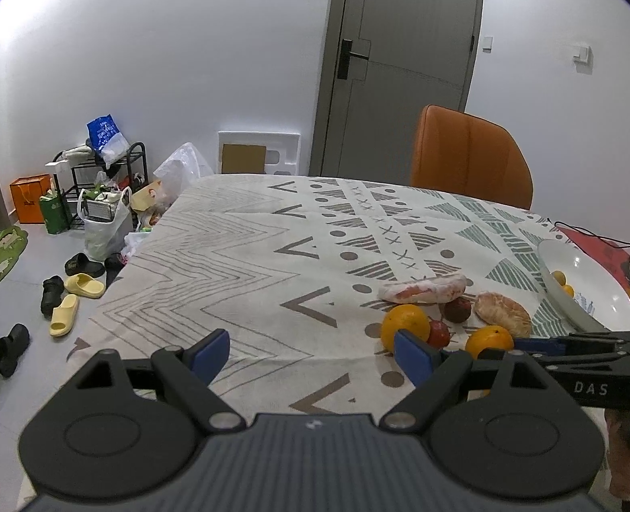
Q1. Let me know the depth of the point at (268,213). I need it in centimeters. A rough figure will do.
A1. 36 cm.

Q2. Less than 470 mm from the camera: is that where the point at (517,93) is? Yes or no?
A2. No.

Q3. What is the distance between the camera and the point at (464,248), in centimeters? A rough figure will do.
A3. 34 cm.

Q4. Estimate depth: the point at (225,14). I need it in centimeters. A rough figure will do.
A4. 113 cm.

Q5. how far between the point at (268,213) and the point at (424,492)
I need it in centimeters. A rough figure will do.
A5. 35 cm.

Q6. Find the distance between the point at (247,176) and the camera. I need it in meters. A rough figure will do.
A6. 0.46 m.

